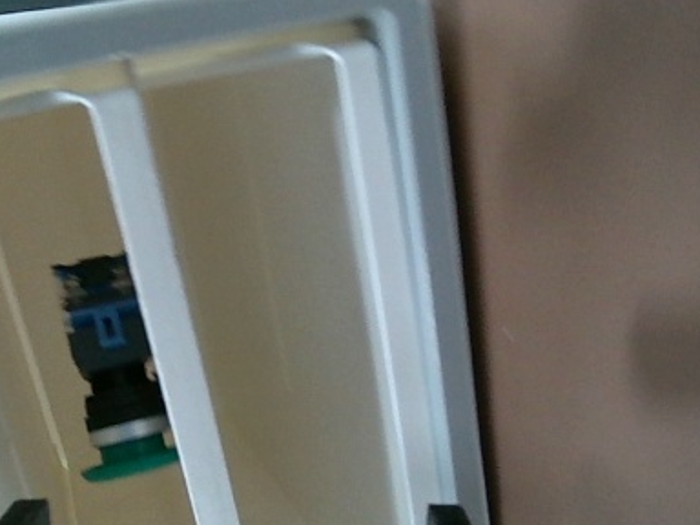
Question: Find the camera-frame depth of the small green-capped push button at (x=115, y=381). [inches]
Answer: about 9.2 inches

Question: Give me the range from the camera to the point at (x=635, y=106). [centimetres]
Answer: about 15.3 centimetres

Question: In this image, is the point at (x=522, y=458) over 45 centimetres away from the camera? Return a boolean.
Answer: false

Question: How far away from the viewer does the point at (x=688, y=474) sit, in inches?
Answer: about 6.4 inches

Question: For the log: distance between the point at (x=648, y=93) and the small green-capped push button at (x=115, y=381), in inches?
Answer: about 7.1 inches

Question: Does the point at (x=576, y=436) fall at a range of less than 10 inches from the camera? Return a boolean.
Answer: true

